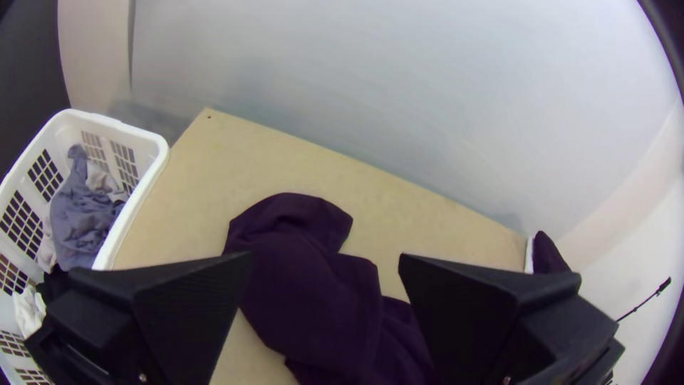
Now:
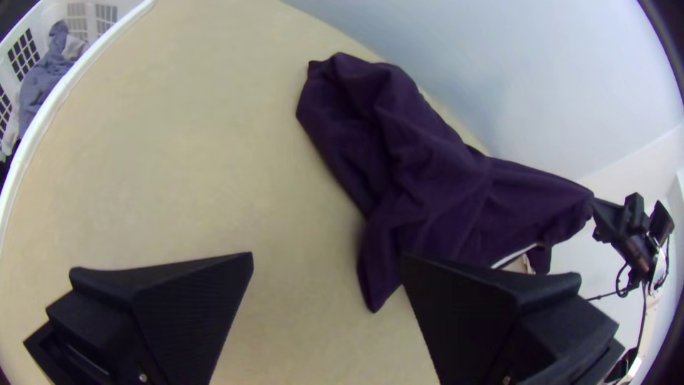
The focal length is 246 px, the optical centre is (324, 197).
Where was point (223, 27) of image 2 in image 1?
[241, 184]
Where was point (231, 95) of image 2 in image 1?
hidden
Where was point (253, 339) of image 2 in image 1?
out of view
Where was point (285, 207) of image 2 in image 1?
hidden
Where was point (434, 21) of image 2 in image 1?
[436, 115]
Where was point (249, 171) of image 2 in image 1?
hidden
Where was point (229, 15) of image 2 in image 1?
[244, 166]
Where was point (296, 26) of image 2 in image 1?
[309, 165]
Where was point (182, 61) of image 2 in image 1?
[212, 234]
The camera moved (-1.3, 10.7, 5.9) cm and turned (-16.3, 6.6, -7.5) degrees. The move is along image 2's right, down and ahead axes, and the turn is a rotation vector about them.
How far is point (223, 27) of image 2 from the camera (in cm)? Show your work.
Match in image 1: (241, 184)
Lens distortion: too large to triangulate
Depth ≈ 27.4 cm
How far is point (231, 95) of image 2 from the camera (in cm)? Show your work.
Match in image 1: hidden, so can't triangulate
Depth ≈ 25.2 cm
